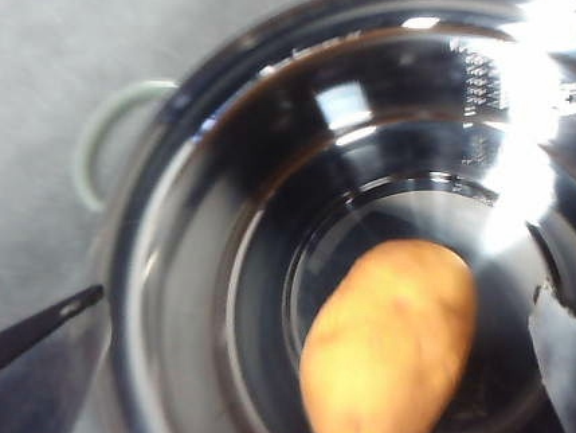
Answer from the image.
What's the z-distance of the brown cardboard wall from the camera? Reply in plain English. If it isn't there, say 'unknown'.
unknown

